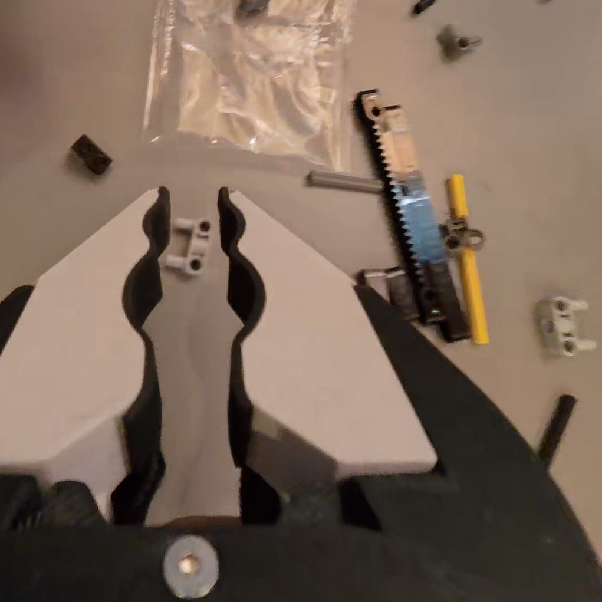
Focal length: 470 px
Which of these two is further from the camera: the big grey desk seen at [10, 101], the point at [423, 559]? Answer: Out of the big grey desk seen at [10, 101] and the point at [423, 559], the one further from the camera is the big grey desk seen at [10, 101].
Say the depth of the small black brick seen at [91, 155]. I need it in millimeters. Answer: The small black brick seen at [91, 155] lies at roughly 175 millimeters from the camera.
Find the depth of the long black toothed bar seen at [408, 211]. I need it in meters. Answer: The depth of the long black toothed bar seen at [408, 211] is 0.209 meters.
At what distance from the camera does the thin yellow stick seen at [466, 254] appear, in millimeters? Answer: The thin yellow stick seen at [466, 254] sits 217 millimeters from the camera.
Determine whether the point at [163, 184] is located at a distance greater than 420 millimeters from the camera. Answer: no
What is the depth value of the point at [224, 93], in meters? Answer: From where the picture was taken, the point at [224, 93] is about 0.198 meters away.
